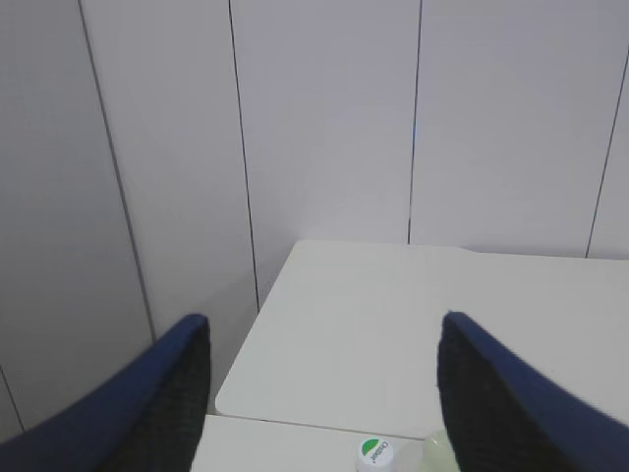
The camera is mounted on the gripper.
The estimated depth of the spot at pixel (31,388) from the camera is 1.024 meters.
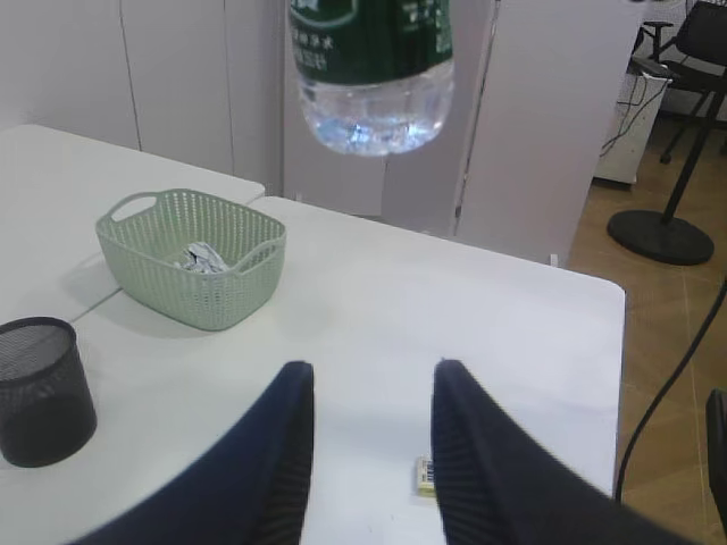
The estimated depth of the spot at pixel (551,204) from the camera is 1.813 meters.
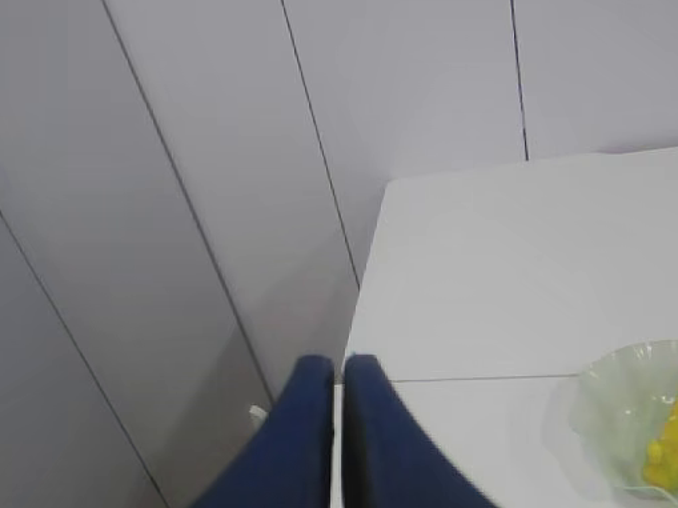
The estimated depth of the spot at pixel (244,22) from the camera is 1.219 meters.
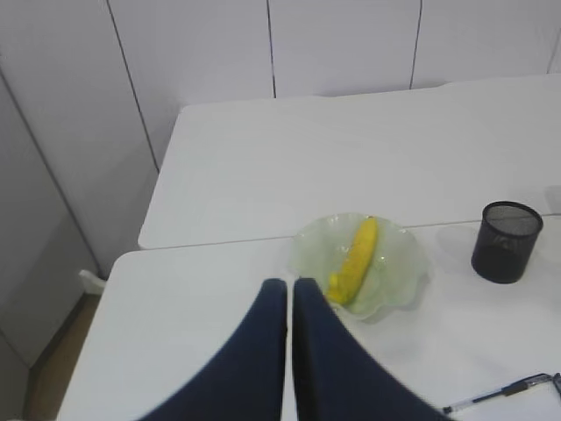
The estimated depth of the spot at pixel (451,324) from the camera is 0.638 meters.
